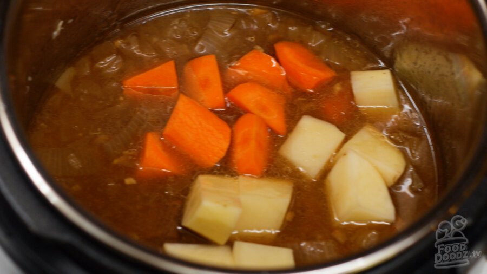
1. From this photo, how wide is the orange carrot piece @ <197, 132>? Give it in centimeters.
About 2.5 centimeters
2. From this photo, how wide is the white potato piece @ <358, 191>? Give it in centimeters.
About 3.7 centimeters
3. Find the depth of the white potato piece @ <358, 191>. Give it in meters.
About 0.369 meters
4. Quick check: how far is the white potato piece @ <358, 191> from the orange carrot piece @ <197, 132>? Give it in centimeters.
About 8.6 centimeters
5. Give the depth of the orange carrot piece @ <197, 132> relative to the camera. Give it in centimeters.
About 38.8 centimeters
